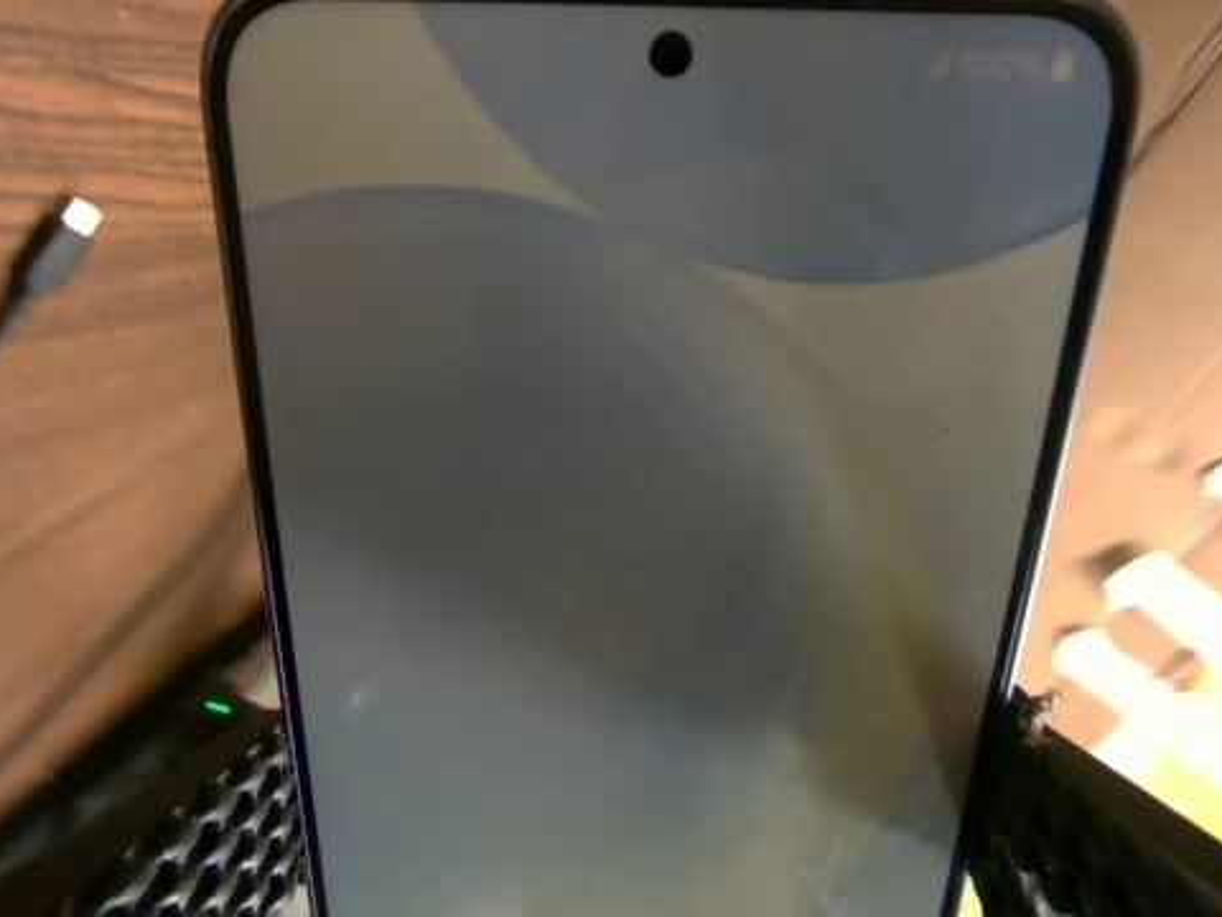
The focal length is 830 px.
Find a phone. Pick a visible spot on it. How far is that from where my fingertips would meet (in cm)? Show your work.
Where the fingertips would meet: pixel (597, 753), depth ≈ 9.5 cm
Phone: pixel (663, 250), depth ≈ 7.3 cm
Forward = object depth - fingertip depth = 7.3 - 9.5 = -2.2 cm
Right of the fingertips ≈ 0.6 cm
Down from the fingertips ≈ -5.2 cm
Total distance = sqrt(forward^2 + right^2 + down^2) = sqrt((-2.2)^2 + 0.6^2 + (-5.2)^2) = 5.7 cm
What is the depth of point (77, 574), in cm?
35.2
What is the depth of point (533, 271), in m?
0.074
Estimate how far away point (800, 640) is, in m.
0.085
